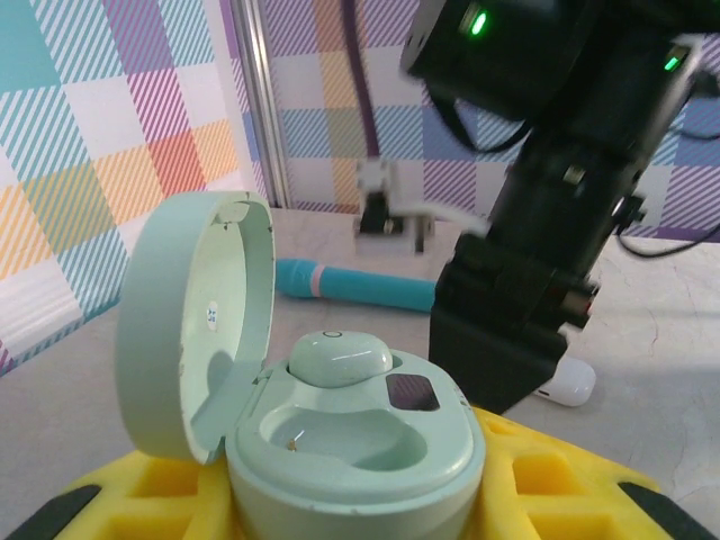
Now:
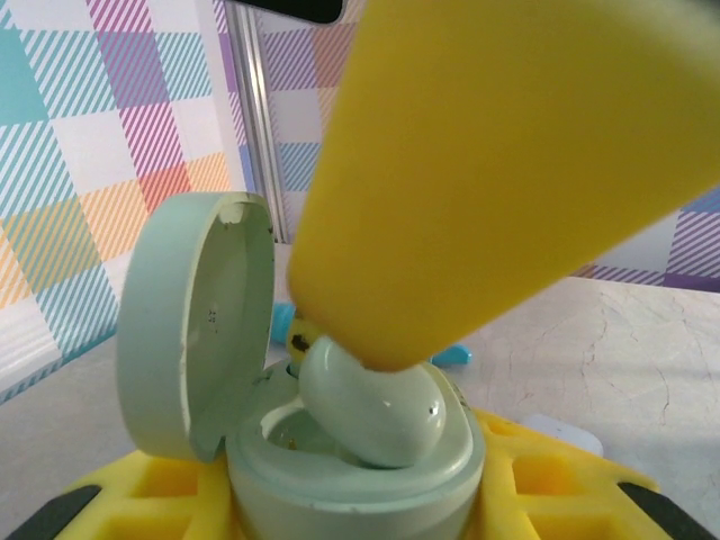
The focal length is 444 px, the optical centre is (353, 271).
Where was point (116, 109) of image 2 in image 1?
[124, 75]
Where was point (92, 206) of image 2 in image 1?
[105, 170]
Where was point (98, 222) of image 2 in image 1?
[111, 186]
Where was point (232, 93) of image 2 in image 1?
[234, 60]
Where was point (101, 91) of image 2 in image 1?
[109, 57]
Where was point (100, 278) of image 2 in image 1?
[115, 241]
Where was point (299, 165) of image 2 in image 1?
[302, 132]
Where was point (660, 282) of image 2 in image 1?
[654, 235]
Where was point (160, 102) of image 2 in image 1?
[165, 68]
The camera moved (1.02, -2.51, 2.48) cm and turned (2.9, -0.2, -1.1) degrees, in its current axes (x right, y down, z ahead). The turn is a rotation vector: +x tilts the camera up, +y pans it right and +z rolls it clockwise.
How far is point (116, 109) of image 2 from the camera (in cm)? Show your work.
Same point in image 1: (124, 75)
Lens distortion: small
Without the rotation = (124, 75) rotated by (-2.9, 0.2, 1.1) degrees = (134, 97)
Disparity in x = 134 − 116 = 18 px
Pixels from centre = 134 − 353 = -219 px
Depth = (focal length × move right − pixels from centre × move ahead) / disparity = (444 × 1.02 − (-219) × 2.48) / 18 = (452.88 − (-543.12)) / 18 = 996 / 18 = 55.3 cm
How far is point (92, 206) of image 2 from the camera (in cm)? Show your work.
Same point in image 1: (105, 170)
Lens distortion: small
Without the rotation = (105, 170) rotated by (-2.9, 0.2, 1.1) degrees = (111, 189)
Disparity in x = 111 − 92 = 19 px
Pixels from centre = 111 − 353 = -242 px
Depth = (focal length × move right − pixels from centre × move ahead) / disparity = (444 × 1.02 − (-242) × 2.48) / 19 = (452.88 − (-600.16)) / 19 = 1053.04 / 19 = 55.4 cm
